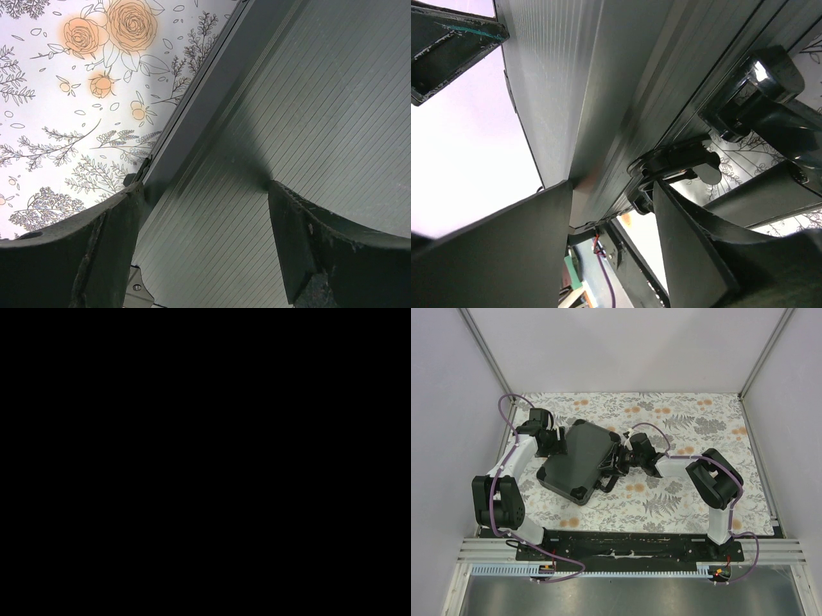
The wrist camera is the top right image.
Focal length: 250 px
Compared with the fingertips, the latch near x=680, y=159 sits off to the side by 3.8 cm right.
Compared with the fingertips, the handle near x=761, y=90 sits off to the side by 5.2 cm right.
